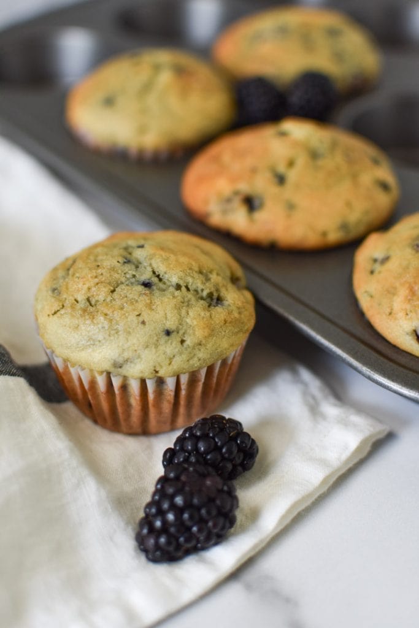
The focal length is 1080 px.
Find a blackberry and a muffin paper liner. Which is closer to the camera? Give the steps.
Blackberry: at (186, 513), depth ≈ 30.7 cm
Muffin paper liner: at (146, 395), depth ≈ 35.1 cm
Comparison: 30.7 < 35.1
Answer: blackberry
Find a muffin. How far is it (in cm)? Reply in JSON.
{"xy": [146, 329], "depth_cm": 34.0}
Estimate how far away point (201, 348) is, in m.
0.34
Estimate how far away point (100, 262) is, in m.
0.36
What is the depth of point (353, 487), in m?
0.34
